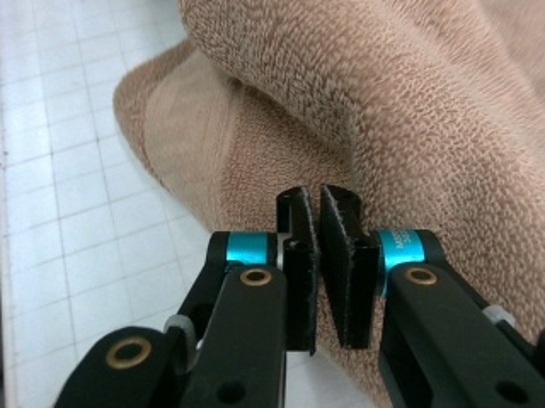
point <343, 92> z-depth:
0.102 m
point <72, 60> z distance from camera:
0.218 m
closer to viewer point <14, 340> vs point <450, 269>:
Point <450, 269>
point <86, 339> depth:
0.149 m
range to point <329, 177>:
0.131 m
